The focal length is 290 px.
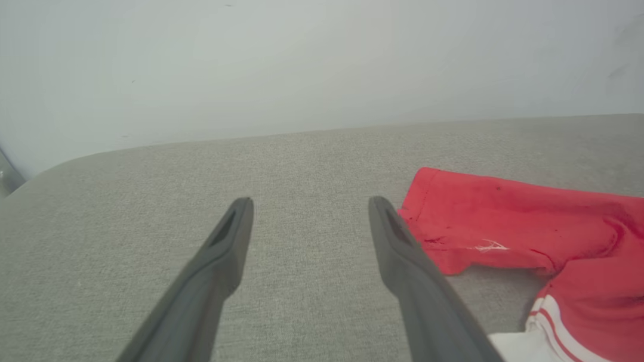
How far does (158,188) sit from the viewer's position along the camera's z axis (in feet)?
1.04

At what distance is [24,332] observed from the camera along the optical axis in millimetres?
186

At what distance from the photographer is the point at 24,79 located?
521mm

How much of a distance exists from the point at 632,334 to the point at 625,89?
80.4 cm

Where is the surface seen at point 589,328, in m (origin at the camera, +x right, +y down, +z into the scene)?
(0.162, 0.090, 0.167)

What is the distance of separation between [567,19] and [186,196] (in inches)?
30.24

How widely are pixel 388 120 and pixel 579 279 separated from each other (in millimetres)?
507

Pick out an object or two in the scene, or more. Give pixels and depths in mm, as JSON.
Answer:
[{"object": "garment", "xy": [597, 248], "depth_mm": 197}]

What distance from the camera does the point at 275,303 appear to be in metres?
0.20

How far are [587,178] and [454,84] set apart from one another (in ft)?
1.23

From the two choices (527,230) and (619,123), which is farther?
(619,123)

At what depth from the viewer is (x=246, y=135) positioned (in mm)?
628

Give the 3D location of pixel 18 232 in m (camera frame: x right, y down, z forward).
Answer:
(-0.301, 0.051, 0.273)

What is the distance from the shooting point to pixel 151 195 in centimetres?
30.6

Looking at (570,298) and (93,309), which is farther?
(93,309)

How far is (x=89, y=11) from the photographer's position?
18.74 inches

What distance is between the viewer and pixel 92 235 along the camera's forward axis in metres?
0.26

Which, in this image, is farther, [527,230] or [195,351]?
[527,230]
